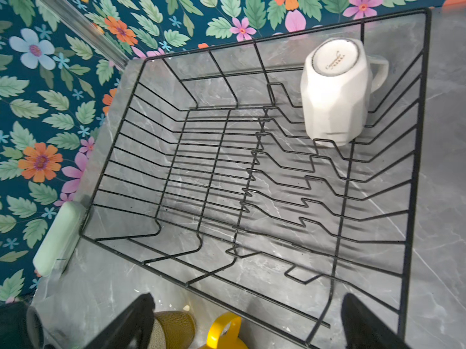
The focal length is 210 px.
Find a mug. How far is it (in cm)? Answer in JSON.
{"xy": [339, 83], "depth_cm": 21.2}
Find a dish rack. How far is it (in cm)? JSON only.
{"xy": [273, 221], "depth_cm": 34.3}
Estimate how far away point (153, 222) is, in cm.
45.4
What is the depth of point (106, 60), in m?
0.705
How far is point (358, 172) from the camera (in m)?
0.311
